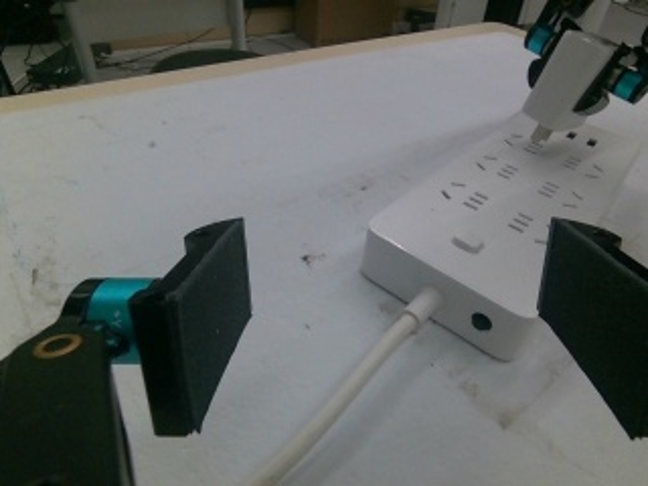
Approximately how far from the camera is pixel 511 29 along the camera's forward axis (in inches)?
26.94

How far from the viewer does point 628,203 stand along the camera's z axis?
0.290 m

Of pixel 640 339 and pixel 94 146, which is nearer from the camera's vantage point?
pixel 640 339

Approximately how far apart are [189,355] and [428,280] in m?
0.131

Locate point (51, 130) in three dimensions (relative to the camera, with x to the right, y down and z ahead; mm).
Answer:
(-190, -79, 318)

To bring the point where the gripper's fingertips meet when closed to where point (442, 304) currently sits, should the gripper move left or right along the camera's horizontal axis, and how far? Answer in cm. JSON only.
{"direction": "right", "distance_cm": 3.3}

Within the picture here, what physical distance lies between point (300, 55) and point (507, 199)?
0.333 m

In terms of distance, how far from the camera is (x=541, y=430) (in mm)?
157

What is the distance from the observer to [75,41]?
5.587 feet

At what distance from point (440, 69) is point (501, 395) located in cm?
40.7

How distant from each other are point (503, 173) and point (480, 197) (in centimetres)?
3.5

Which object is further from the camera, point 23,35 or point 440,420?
point 23,35

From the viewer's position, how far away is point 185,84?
396 millimetres

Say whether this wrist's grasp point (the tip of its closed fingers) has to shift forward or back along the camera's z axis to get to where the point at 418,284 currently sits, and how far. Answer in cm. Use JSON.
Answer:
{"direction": "forward", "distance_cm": 8.1}

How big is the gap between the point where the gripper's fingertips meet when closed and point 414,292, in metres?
0.089

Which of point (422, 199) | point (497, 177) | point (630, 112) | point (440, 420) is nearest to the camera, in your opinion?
point (440, 420)

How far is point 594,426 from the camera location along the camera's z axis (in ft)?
0.522

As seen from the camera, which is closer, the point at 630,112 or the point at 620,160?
the point at 620,160

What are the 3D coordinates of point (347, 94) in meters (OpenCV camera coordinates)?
(0.022, -0.137, 0.402)

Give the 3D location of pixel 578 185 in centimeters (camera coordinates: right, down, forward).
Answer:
(14.8, -3.4, 24.3)

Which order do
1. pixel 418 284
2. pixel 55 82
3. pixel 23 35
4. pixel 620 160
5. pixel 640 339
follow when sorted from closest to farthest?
pixel 640 339 → pixel 418 284 → pixel 620 160 → pixel 55 82 → pixel 23 35

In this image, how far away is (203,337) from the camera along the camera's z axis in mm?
82

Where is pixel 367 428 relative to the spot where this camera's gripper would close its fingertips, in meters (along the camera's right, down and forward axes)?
(-0.003, 0.060, 0.046)

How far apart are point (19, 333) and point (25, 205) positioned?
9.5 centimetres

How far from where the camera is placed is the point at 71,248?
225 mm

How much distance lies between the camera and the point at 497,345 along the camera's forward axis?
0.177 meters
